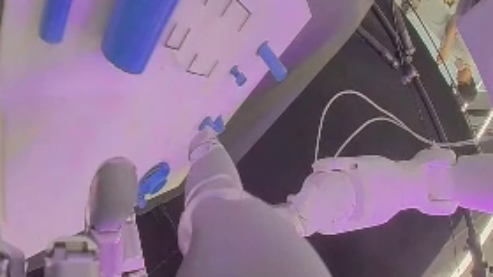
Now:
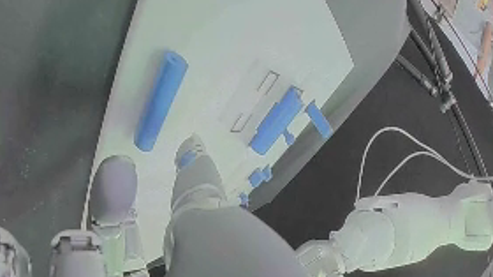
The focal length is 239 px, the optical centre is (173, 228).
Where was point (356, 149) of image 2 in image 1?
[314, 109]
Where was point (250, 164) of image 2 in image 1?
[201, 112]
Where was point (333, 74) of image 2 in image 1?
[289, 15]
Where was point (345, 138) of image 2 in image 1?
[304, 101]
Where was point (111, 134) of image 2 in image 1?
[18, 30]
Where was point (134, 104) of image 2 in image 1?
out of view
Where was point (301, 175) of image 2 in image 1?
[259, 139]
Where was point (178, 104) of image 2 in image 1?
[99, 1]
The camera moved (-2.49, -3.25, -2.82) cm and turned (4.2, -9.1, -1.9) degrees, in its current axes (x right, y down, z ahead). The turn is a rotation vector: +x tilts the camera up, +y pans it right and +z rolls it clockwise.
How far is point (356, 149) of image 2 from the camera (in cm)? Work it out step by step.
Match in image 1: (314, 109)
Lens distortion: too large to triangulate
Depth by eye ≈ 63.2 cm
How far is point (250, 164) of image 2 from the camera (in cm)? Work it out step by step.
Match in image 1: (201, 112)
Lens distortion: too large to triangulate
Depth by eye ≈ 33.3 cm
